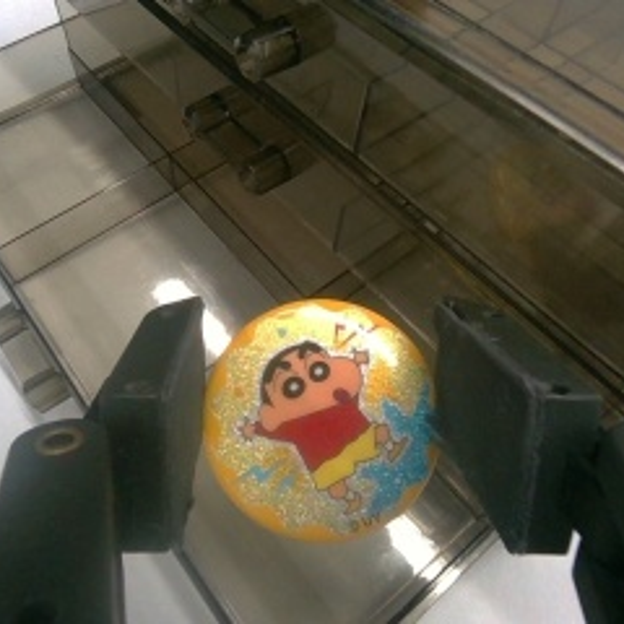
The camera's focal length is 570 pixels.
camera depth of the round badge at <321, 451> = 8.6 cm
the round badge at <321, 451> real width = 3.4 cm
